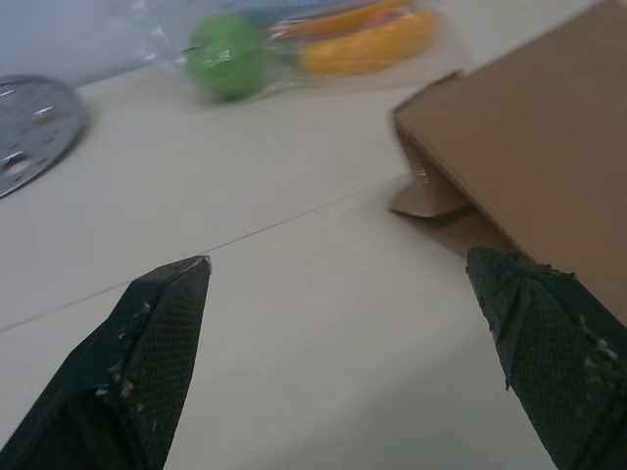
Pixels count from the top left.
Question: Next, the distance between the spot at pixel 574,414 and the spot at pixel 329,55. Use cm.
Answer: The distance from the spot at pixel 574,414 to the spot at pixel 329,55 is 37.9 centimetres.

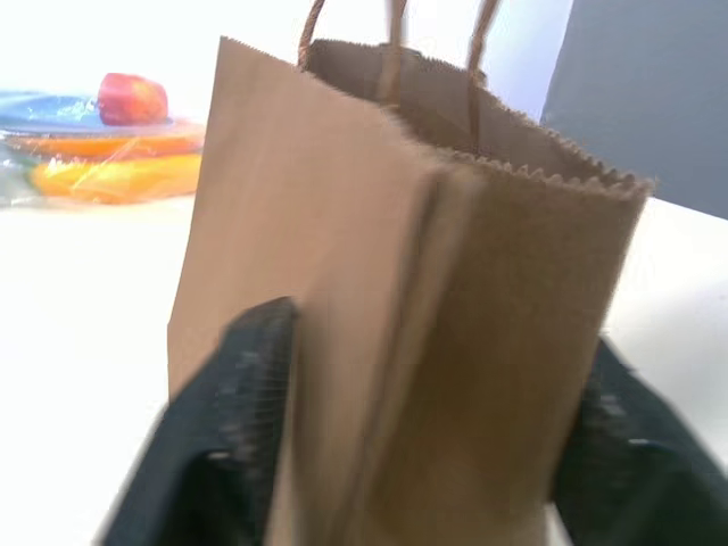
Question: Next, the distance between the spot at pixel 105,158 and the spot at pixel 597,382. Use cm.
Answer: The distance from the spot at pixel 105,158 to the spot at pixel 597,382 is 49.8 centimetres.

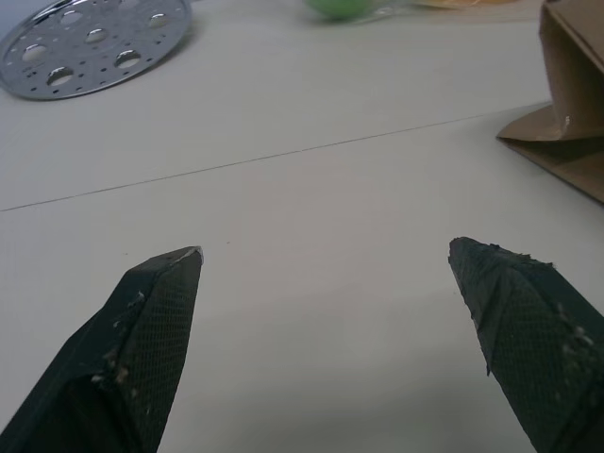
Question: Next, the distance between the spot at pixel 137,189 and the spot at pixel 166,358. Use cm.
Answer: The distance from the spot at pixel 137,189 to the spot at pixel 166,358 is 20.3 centimetres.

